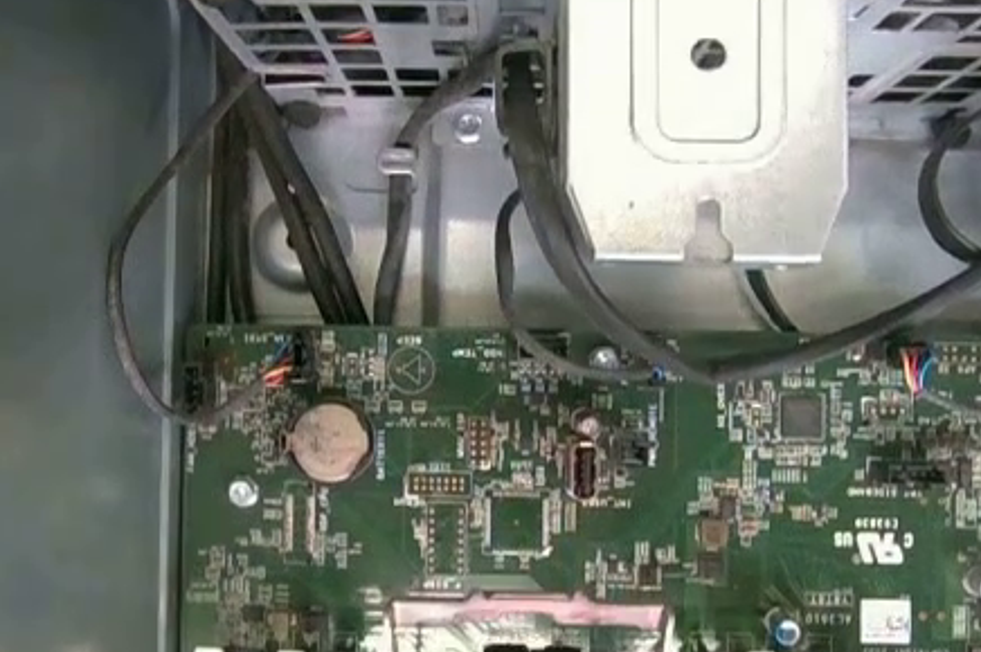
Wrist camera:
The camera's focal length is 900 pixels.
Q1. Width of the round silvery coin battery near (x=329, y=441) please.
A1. about 2.0 cm

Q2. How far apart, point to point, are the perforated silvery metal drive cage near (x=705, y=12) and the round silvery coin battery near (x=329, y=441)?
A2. about 13.6 cm

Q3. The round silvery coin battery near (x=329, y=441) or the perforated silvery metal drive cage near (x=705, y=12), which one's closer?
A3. the perforated silvery metal drive cage

